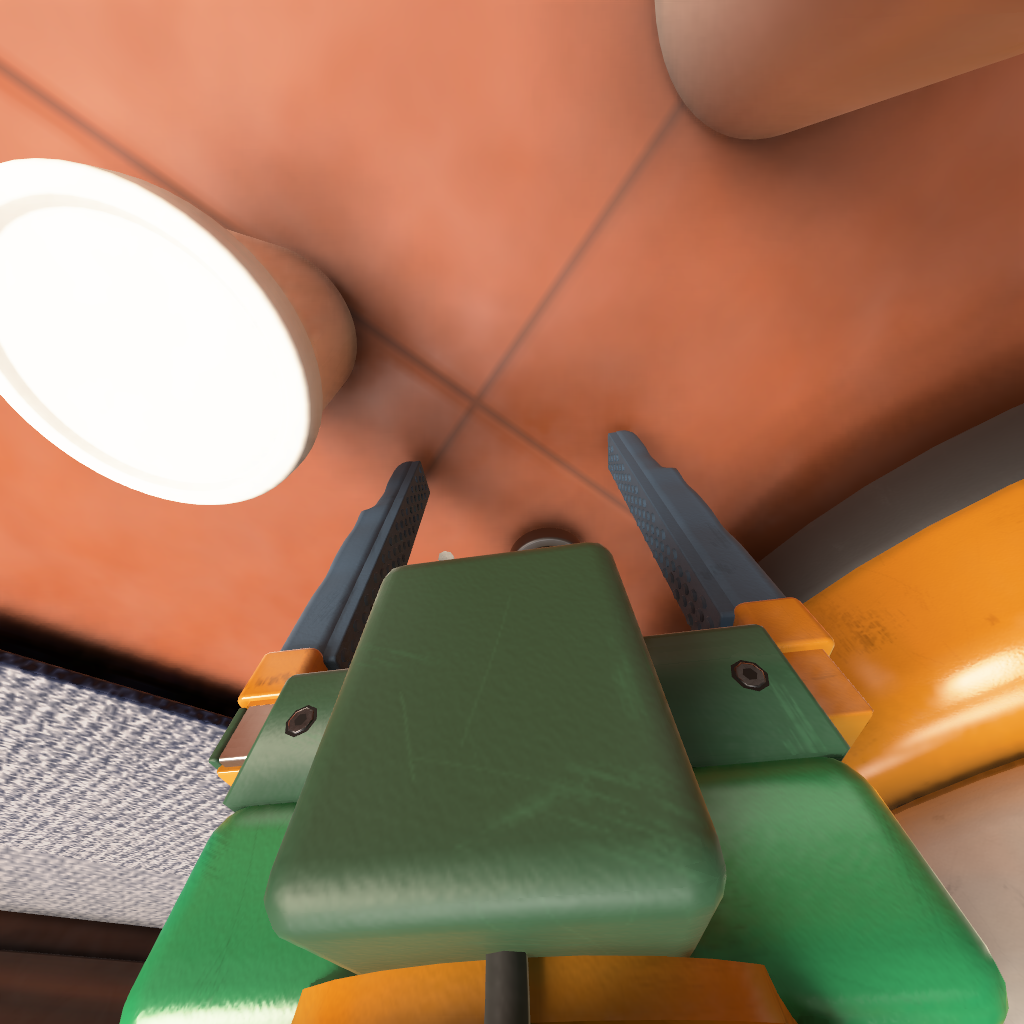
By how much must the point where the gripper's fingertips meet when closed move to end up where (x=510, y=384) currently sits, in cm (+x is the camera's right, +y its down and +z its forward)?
(-0.2, -3.2, -0.7)

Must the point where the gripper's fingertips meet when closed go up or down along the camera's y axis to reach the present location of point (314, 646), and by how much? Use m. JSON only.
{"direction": "down", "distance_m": 0.051}

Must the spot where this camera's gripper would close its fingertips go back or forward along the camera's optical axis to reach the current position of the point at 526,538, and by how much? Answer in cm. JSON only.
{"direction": "forward", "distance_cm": 2.4}

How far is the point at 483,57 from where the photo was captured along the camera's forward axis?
4.31 inches

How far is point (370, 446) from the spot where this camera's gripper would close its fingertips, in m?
0.067

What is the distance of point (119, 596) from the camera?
22.3cm

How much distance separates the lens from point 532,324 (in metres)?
0.148

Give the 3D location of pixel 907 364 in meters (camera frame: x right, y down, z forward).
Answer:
(0.164, -0.061, 0.158)

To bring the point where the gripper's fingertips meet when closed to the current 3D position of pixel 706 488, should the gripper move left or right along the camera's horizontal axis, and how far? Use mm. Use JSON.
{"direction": "right", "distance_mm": 95}

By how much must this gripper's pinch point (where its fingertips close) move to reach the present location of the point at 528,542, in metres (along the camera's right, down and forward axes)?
(0.007, 0.036, 0.020)

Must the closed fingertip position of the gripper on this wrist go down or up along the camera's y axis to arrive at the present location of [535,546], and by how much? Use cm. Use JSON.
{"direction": "down", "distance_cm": 3.8}

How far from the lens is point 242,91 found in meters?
0.112

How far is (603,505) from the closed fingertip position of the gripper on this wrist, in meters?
0.055

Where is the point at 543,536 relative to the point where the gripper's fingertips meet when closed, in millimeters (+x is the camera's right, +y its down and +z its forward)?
(14, 33, 20)

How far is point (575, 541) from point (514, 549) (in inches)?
1.22

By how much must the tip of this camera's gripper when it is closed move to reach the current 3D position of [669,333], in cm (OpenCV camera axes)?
(6.1, -4.9, -1.7)

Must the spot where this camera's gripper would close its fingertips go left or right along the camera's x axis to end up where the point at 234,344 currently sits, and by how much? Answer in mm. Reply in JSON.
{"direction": "left", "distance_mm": 65}

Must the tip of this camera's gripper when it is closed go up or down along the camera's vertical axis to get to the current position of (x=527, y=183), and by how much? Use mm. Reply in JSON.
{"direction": "up", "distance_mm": 87}

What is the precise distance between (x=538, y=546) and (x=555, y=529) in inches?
0.49
